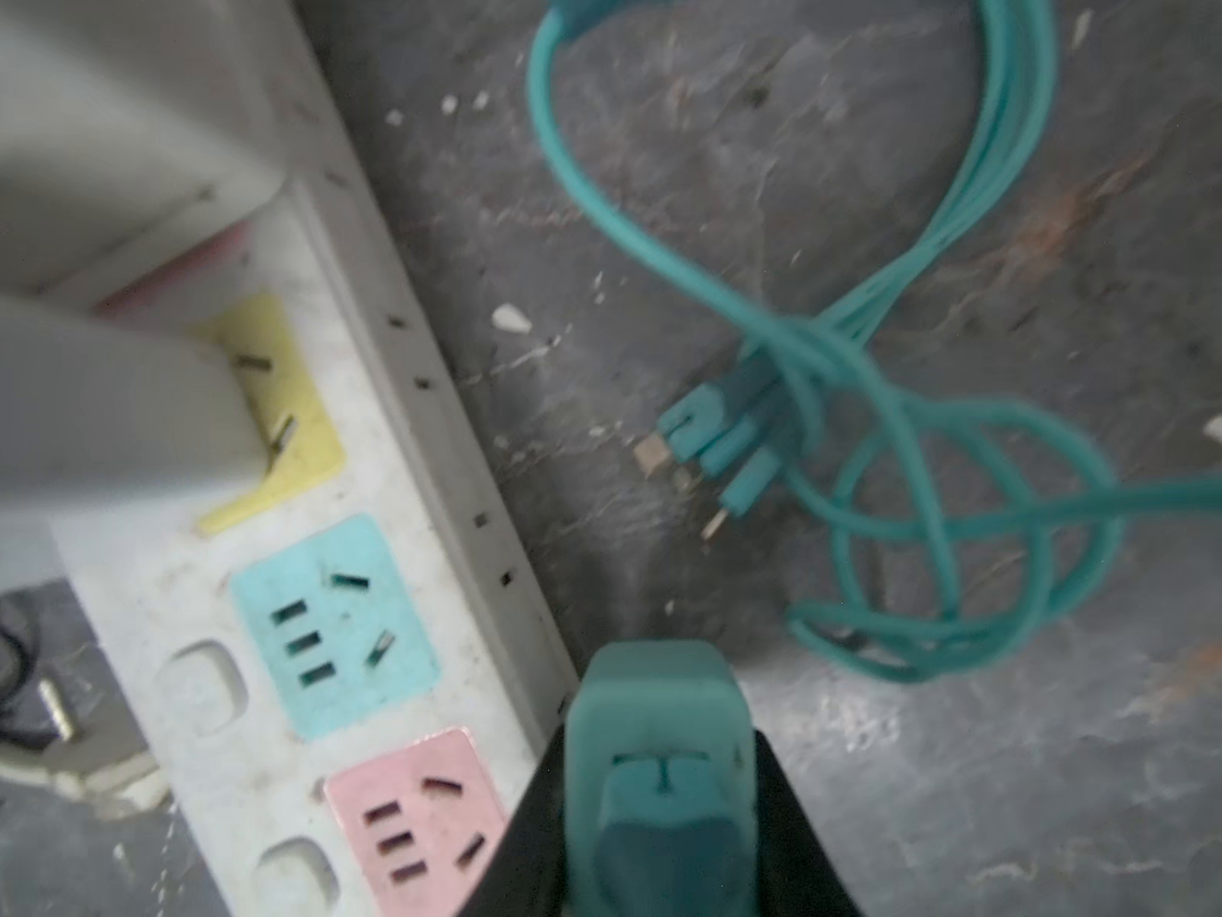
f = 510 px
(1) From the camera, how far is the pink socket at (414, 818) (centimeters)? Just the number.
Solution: 9.7
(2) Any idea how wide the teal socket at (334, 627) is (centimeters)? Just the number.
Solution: 3.1
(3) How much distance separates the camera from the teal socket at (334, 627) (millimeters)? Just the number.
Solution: 96
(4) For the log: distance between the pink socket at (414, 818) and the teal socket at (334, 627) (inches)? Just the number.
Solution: 1.5
